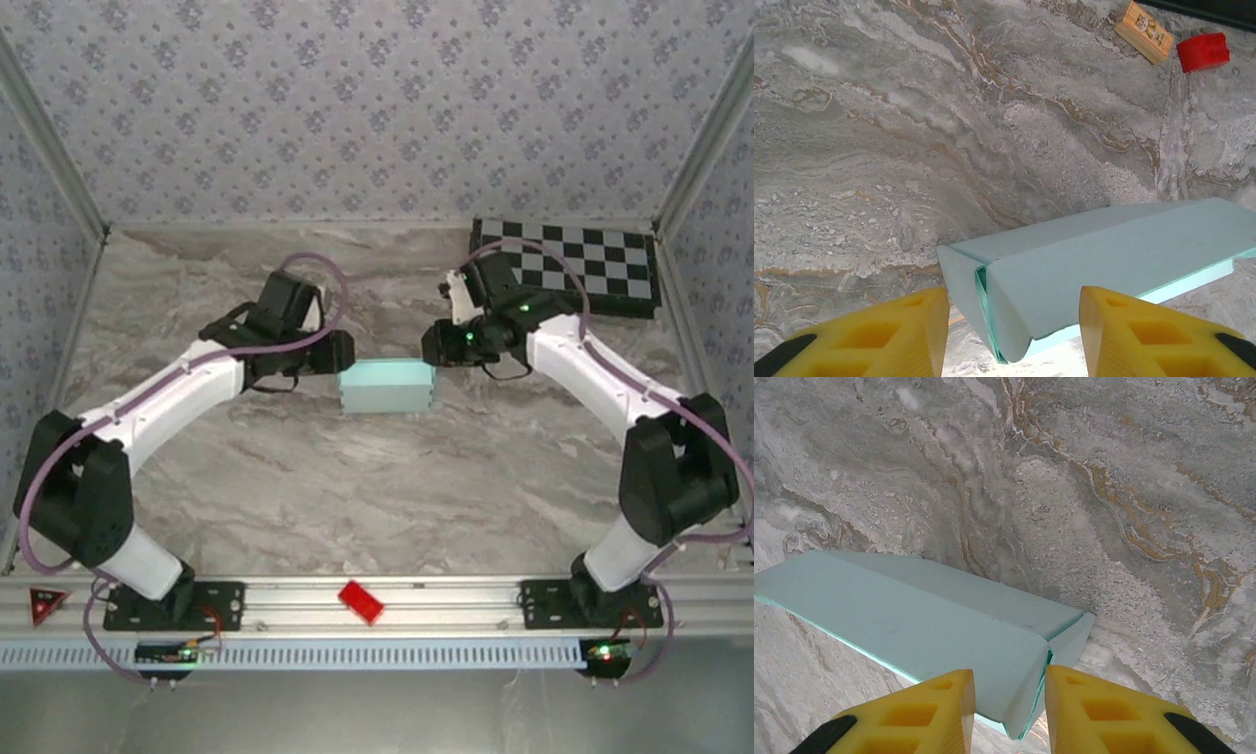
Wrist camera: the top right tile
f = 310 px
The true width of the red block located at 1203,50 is 3.4 cm.
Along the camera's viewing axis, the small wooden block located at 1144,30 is 29.4 cm out.
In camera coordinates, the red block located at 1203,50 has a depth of 31.8 cm.
